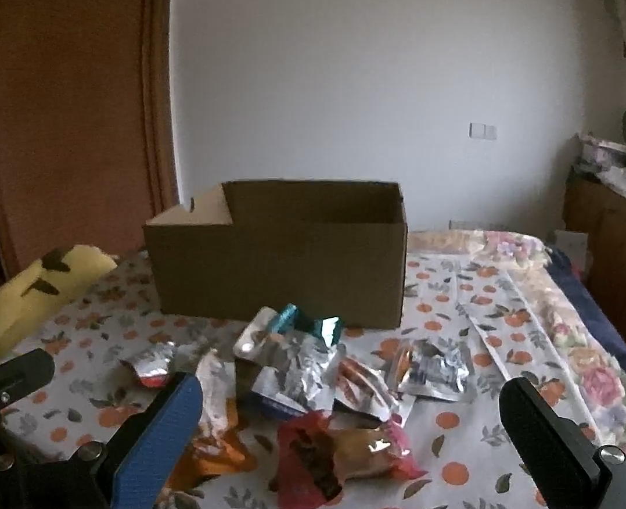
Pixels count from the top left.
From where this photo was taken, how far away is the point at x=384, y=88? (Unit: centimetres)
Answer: Approximately 189.1 cm
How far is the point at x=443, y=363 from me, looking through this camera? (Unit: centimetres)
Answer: Approximately 30.8 cm
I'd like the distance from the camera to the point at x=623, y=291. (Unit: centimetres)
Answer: Approximately 120.3 cm
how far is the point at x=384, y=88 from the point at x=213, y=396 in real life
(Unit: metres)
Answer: Approximately 2.004 m
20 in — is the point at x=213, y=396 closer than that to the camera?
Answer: Yes
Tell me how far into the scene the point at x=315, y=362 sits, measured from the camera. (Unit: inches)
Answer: Approximately 11.5 in
